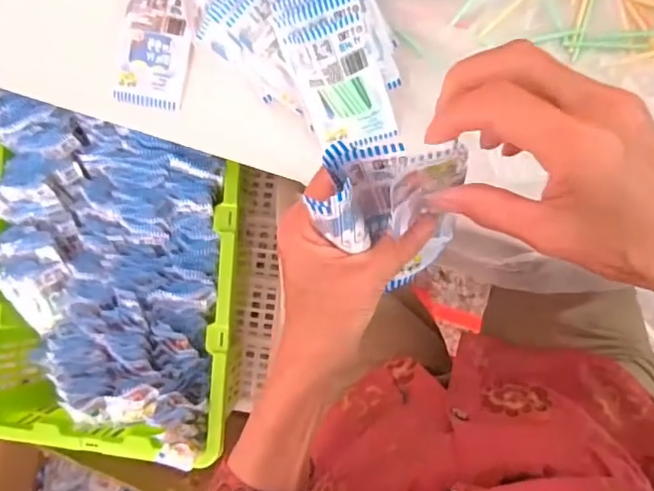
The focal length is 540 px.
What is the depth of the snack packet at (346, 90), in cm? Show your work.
Endpoints: (323, 20), (358, 141)
Physical span ~ 10.0 cm
Span in pixels = sqrt((358 - 323)**2 + (141 - 20)**2) = 126 px
Distance from the camera = focal length * physical span / span in pixels = 540 * 10.0 / 126 = 42.9 cm
